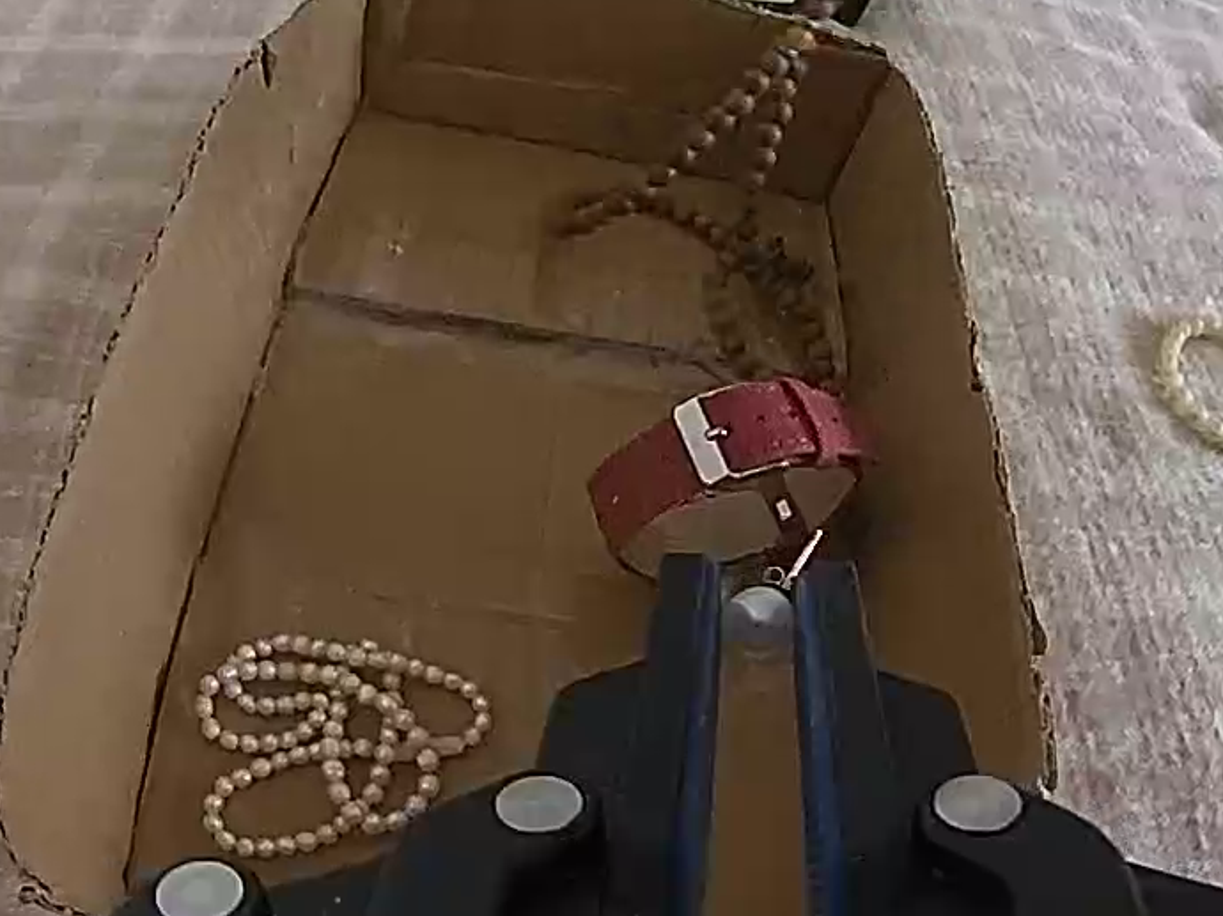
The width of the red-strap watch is 0.06 m.
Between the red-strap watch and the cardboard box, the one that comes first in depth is the red-strap watch.
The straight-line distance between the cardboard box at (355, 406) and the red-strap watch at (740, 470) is 0.11 m.
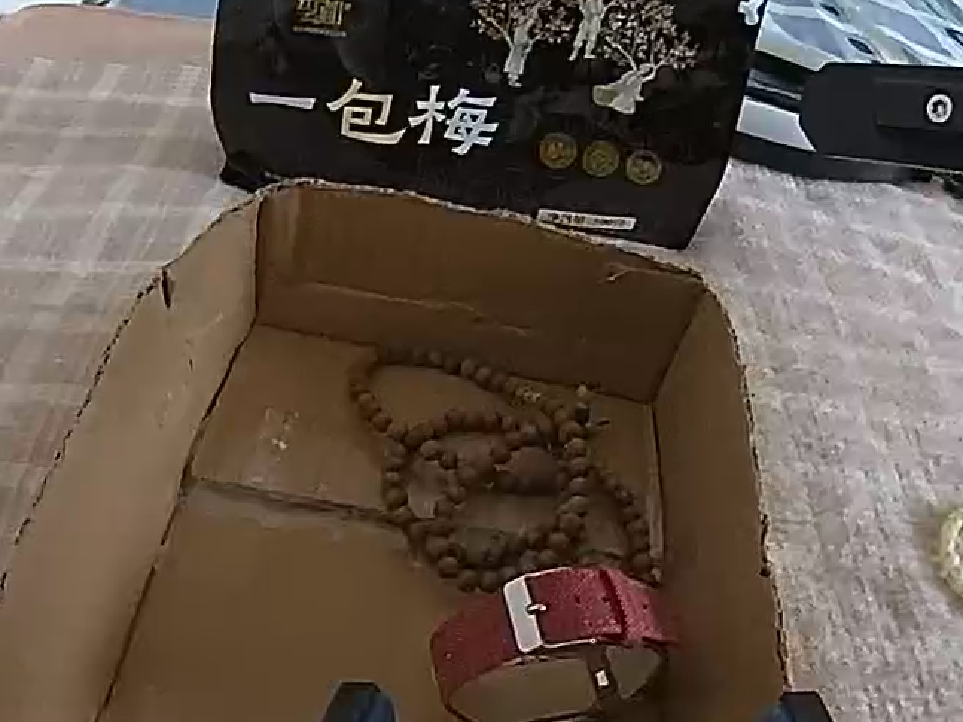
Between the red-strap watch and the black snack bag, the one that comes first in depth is the red-strap watch.
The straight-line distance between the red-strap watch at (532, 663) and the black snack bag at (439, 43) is 0.28 m.
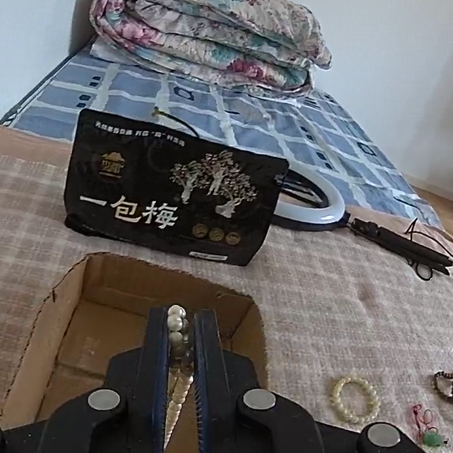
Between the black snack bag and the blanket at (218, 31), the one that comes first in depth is the black snack bag.
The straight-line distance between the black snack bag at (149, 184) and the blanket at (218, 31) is 0.85 m.
